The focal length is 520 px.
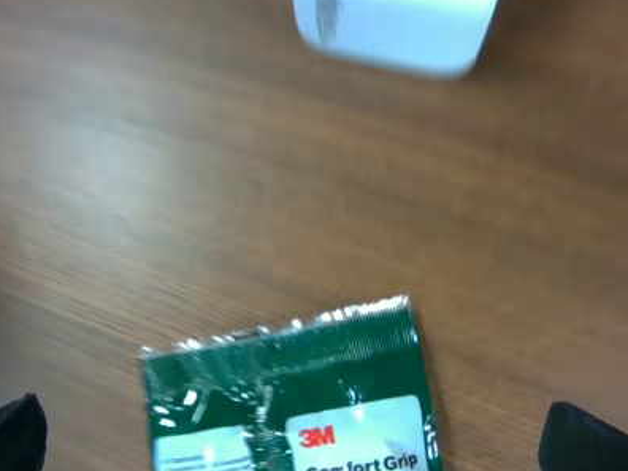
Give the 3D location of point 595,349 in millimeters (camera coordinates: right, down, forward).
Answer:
(128, 52, 237)

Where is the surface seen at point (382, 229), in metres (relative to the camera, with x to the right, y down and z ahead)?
(0.034, -0.003, 0.257)

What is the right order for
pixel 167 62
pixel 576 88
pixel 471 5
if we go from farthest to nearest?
pixel 167 62
pixel 576 88
pixel 471 5

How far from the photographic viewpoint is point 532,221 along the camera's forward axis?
249 millimetres

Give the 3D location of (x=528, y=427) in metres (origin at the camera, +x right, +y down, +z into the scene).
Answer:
(0.097, 0.087, 0.235)

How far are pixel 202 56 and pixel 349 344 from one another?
0.175m

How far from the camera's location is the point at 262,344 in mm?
245

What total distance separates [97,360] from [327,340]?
4.80 inches

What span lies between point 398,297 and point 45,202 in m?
0.199

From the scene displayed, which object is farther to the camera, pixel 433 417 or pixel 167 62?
pixel 167 62

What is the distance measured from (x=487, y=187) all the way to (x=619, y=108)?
7.3cm

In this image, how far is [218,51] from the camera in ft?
0.924

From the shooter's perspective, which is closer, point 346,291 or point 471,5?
point 471,5

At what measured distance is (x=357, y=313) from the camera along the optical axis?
247mm

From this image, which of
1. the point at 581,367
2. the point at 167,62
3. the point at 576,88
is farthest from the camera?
the point at 167,62

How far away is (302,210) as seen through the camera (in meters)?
0.263

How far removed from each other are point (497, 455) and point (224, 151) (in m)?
0.199

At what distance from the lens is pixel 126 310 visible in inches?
10.43

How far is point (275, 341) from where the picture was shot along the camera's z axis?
24.4cm

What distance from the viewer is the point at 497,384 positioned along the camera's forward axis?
0.786 feet

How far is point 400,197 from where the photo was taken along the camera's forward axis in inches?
10.16
